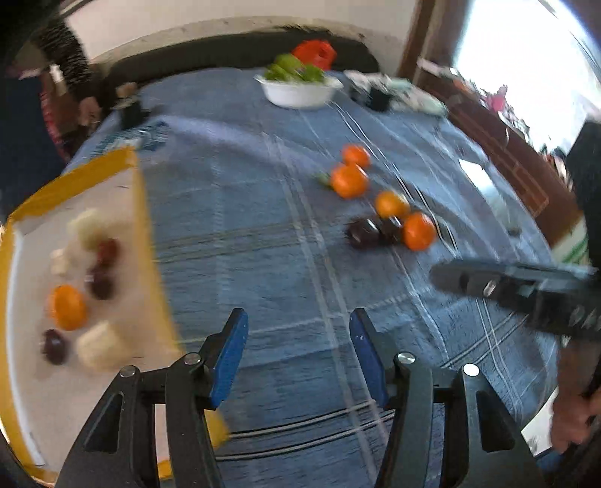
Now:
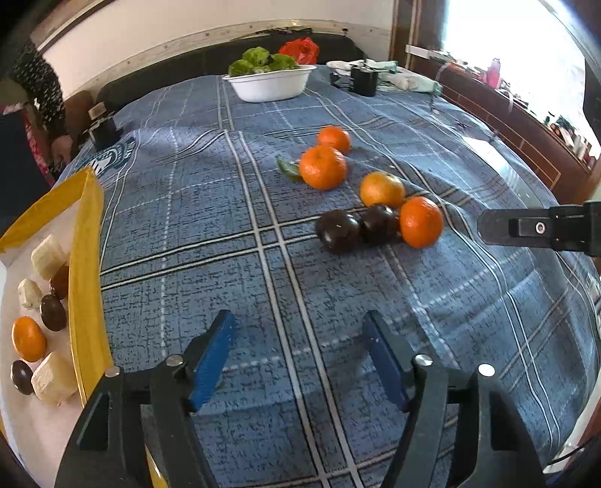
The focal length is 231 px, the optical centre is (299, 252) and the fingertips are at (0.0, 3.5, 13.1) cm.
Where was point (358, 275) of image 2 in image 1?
[374, 266]
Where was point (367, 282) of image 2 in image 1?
[380, 271]
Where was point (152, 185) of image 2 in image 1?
[197, 173]
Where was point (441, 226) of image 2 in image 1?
[433, 237]
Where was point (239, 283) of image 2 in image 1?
[288, 264]
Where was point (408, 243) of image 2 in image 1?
[409, 247]
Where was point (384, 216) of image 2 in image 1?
[394, 226]
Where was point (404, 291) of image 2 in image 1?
[404, 280]
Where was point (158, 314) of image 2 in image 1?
[220, 285]
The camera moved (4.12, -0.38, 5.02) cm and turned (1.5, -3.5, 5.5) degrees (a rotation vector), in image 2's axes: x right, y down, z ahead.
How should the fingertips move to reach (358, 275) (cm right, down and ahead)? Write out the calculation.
Same point in image 1: (374, 266)
Lens distortion: too large to triangulate
Depth ≈ 14.0 cm
Right of the camera ≈ 3.7 cm
Down from the camera ≈ 1.5 cm
From the fingertips = (right, down, depth) - fingertips = (3.7, 1.5, 14.0) - (0.0, 3.5, 13.1) = (3.7, -2.0, 0.9) cm
Between the fingers? maybe
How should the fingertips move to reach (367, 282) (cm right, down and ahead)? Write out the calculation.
Same point in image 1: (380, 271)
Lens distortion: too large to triangulate
Depth ≈ 13.7 cm
Right of the camera ≈ 4.2 cm
Down from the camera ≈ 1.8 cm
From the fingertips = (right, down, depth) - fingertips = (4.2, 1.8, 13.7) - (0.0, 3.5, 13.1) = (4.2, -1.7, 0.6) cm
Between the fingers? maybe
